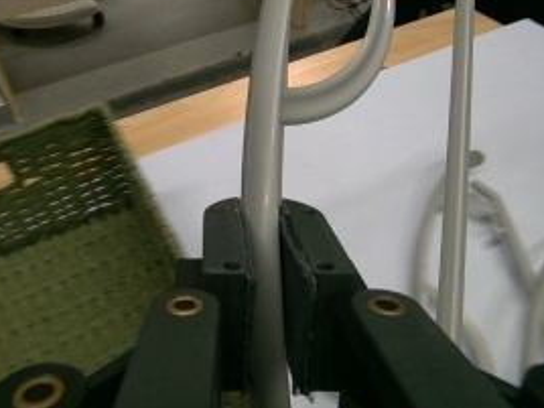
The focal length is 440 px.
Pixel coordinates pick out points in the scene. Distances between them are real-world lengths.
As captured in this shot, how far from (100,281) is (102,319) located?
3.5 cm

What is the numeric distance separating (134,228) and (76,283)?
0.071 metres

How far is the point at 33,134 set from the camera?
0.306 m

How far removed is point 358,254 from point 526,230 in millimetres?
158

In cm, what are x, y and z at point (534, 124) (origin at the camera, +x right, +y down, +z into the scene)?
(28.7, -8.7, 52.8)

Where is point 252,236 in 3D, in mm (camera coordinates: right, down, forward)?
(-5, 7, 96)

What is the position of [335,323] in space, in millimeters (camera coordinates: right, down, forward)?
(11, 21, 80)

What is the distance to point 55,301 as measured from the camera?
332mm

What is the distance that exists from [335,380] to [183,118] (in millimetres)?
470

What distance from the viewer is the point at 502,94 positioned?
56.2 centimetres

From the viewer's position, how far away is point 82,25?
1711 mm

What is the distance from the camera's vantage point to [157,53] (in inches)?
63.23

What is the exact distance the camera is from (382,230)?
0.415 m

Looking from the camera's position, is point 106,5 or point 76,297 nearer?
point 76,297

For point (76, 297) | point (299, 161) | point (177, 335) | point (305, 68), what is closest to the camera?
point (177, 335)

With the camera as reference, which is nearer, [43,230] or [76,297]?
[76,297]

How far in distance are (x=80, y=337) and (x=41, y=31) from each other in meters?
1.755

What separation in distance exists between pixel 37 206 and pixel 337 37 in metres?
1.609

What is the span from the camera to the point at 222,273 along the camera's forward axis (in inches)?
3.04

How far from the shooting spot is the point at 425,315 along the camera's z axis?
0.073 m

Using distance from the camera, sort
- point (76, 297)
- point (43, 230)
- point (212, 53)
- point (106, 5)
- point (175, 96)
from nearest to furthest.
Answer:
point (76, 297) < point (43, 230) < point (175, 96) < point (212, 53) < point (106, 5)

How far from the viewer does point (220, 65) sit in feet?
5.201

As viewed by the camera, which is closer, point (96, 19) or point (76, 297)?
point (76, 297)
